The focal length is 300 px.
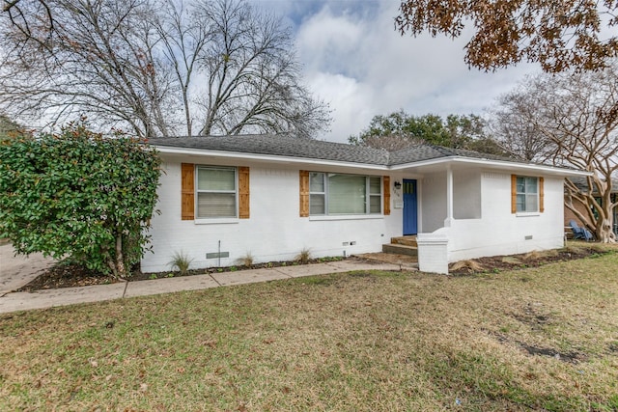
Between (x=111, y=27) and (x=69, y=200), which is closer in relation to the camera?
(x=69, y=200)

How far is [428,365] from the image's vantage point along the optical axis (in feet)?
9.97

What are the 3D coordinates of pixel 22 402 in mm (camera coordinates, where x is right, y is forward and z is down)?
(-2329, 2443, 1602)

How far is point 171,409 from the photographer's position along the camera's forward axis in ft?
7.85

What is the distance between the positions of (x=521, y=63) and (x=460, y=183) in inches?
217

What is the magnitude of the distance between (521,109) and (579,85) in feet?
8.51

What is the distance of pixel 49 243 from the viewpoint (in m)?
5.22

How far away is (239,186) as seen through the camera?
304 inches

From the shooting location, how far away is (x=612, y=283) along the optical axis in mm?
6312

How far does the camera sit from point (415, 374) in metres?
2.87

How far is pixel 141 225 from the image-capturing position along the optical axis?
21.9 feet

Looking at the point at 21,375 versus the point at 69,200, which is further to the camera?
the point at 69,200

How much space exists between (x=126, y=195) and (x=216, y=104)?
15.7m

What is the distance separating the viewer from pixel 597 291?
18.6ft

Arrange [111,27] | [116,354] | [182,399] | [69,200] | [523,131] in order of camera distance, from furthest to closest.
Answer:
[523,131], [111,27], [69,200], [116,354], [182,399]

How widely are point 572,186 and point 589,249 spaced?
4931mm

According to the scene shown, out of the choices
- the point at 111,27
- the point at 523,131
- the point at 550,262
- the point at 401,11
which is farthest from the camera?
the point at 523,131

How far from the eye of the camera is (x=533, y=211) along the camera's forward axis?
35.2 ft

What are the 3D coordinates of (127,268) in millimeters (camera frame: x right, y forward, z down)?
(-3913, 6492, 1357)

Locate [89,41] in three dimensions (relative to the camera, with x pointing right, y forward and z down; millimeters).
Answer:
(-10125, 13844, -7611)

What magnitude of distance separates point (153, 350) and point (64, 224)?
3.61 meters

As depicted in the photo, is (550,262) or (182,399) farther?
(550,262)

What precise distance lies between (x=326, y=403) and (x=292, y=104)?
17.2 meters
